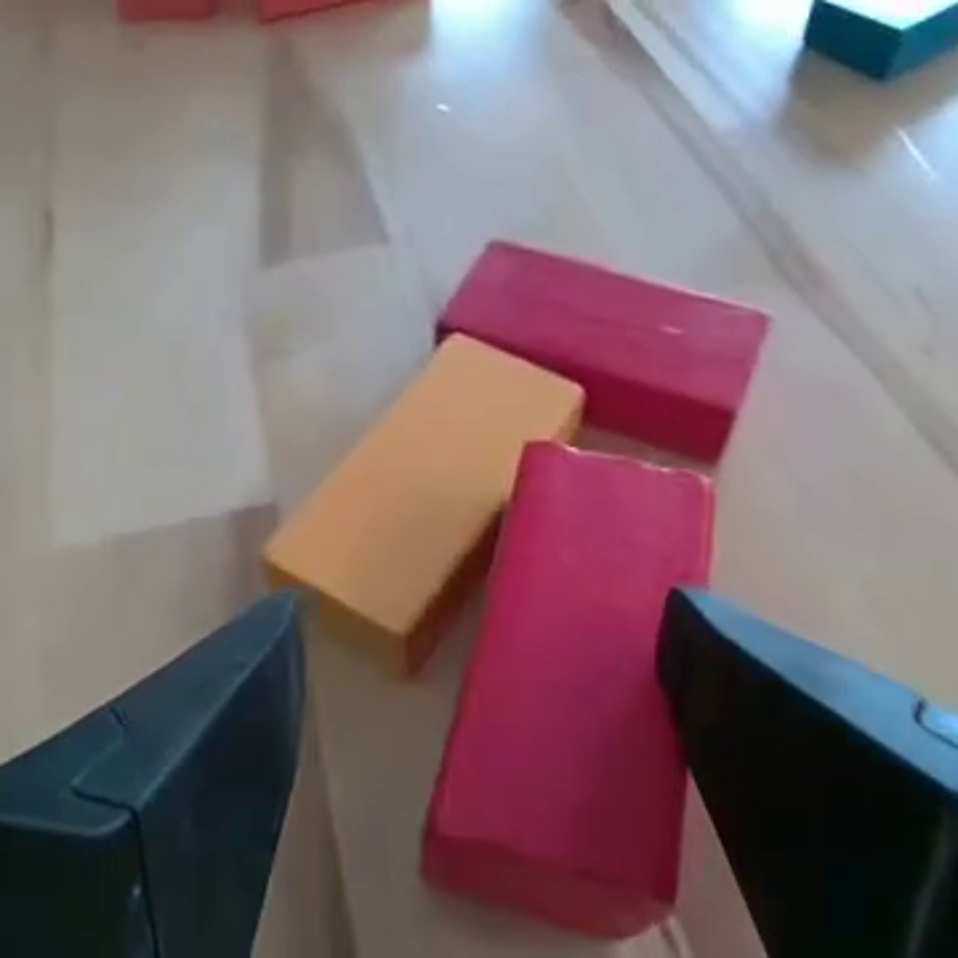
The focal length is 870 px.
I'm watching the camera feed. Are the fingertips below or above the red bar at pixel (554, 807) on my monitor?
above
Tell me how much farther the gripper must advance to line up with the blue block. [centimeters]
16.7
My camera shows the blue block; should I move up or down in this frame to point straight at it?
up
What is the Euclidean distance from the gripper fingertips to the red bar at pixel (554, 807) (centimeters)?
2.2
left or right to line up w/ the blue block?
right
